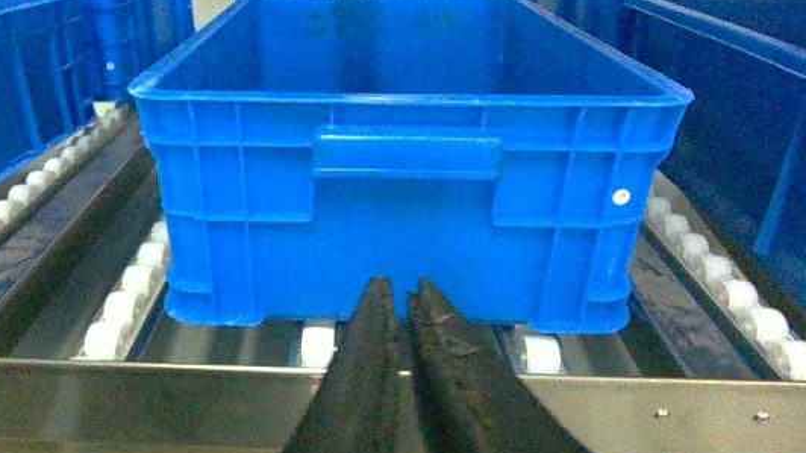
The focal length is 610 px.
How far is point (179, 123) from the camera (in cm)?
34.2
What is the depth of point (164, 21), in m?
0.967
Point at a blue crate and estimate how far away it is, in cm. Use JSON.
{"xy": [458, 140], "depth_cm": 32.8}
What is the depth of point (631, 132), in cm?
33.7
